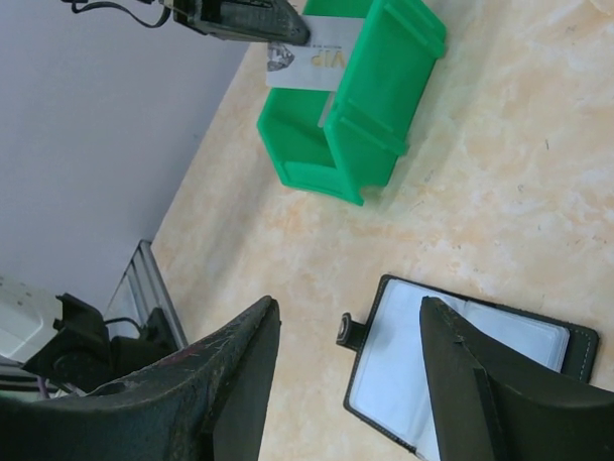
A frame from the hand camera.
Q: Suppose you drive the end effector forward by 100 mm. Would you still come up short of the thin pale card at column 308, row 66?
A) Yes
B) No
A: A
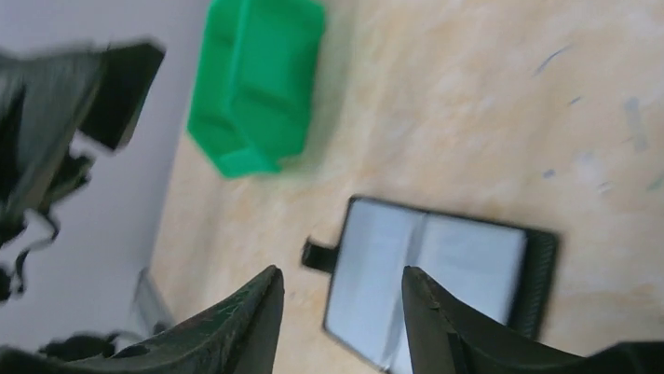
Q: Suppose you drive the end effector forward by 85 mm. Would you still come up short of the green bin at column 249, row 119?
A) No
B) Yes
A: B
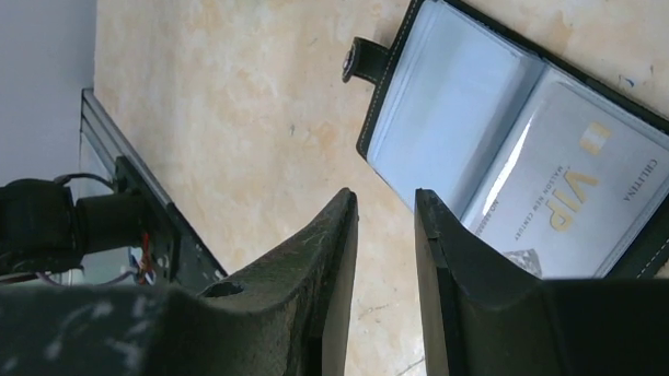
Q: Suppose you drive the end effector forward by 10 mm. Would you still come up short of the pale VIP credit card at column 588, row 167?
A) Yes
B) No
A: A
